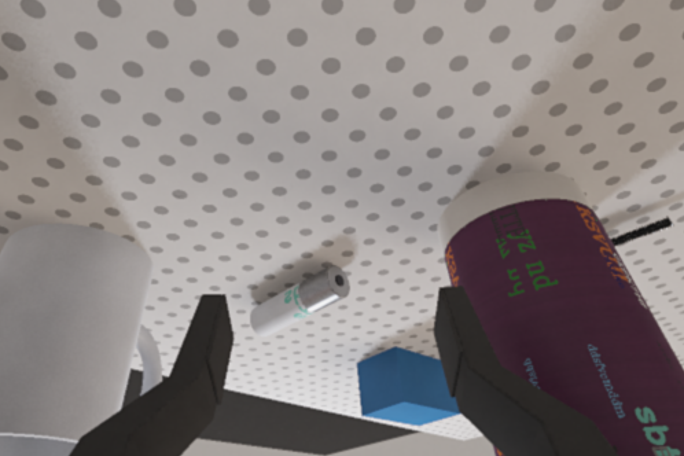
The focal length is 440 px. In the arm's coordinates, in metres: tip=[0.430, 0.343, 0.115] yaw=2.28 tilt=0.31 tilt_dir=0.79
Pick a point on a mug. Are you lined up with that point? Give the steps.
Mug: at (40, 352)
Spot straight below the gripper: (324, 169)
Error right in the picture ≈ -0.110 m
Error up in the picture ≈ -0.031 m
Picture right, in the arm's axes = (cos(yaw), sin(yaw)) = (cos(2.28), sin(2.28)) = (-0.651, 0.759)
Picture up, in the arm's axes = (-sin(yaw), cos(yaw)) = (-0.759, -0.651)
Move = error right × picture right + error up × picture up = -0.110 × (-0.651, 0.759) + (-0.031) × (-0.759, -0.651) = (0.095, -0.063) m
Target = tip + move = (0.430, 0.343) + (0.095, -0.063) = (0.525, 0.280) m
Distance to move = √(0.095² + (-0.063)²) = 0.114 m
Lined up (within 0.02 m)? 0.114 ≥ 0.02, so no
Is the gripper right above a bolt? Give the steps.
Bolt: at (643, 231)
Spot straight below the gripper: (324, 169)
Error right in the picture ≈ 0.154 m
Error up in the picture ≈ -0.049 m
Picture right, in the arm's axes = (cos(yaw), sin(yaw)) = (cos(2.28), sin(2.28)) = (-0.651, 0.759)
Picture up, in the arm's axes = (-sin(yaw), cos(yaw)) = (-0.759, -0.651)
Move = error right × picture right + error up × picture up = 0.154 × (-0.651, 0.759) + (-0.049) × (-0.759, -0.651) = (-0.063, 0.149) m
Target = tip + move = (0.430, 0.343) + (-0.063, 0.149) = (0.367, 0.492) m
Distance to move = √((-0.063)² + 0.149²) = 0.162 m
Lined up (within 0.02 m)? 0.162 ≥ 0.02, so no
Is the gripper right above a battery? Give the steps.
Battery: at (300, 301)
Spot straight below the gripper: (324, 169)
Error right in the picture ≈ -0.017 m
Error up in the picture ≈ -0.090 m
Picture right, in the arm's axes = (cos(yaw), sin(yaw)) = (cos(2.28), sin(2.28)) = (-0.651, 0.759)
Picture up, in the arm's axes = (-sin(yaw), cos(yaw)) = (-0.759, -0.651)
Move = error right × picture right + error up × picture up = -0.017 × (-0.651, 0.759) + (-0.090) × (-0.759, -0.651) = (0.079, 0.046) m
Target = tip + move = (0.430, 0.343) + (0.079, 0.046) = (0.509, 0.389) m
Distance to move = √(0.079² + 0.046²) = 0.091 m
Lined up (within 0.02 m)? 0.091 ≥ 0.02, so no
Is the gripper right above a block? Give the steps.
Block: at (404, 388)
Spot straight below the gripper: (324, 169)
Error right in the picture ≈ 0.050 m
Error up in the picture ≈ -0.205 m
Picture right, in the arm's axes = (cos(yaw), sin(yaw)) = (cos(2.28), sin(2.28)) = (-0.651, 0.759)
Picture up, in the arm's axes = (-sin(yaw), cos(yaw)) = (-0.759, -0.651)
Move = error right × picture right + error up × picture up = 0.050 × (-0.651, 0.759) + (-0.205) × (-0.759, -0.651) = (0.123, 0.171) m
Target = tip + move = (0.430, 0.343) + (0.123, 0.171) = (0.553, 0.514) m
Distance to move = √(0.123² + 0.171²) = 0.211 m
Lined up (within 0.02 m)? 0.211 ≥ 0.02, so no
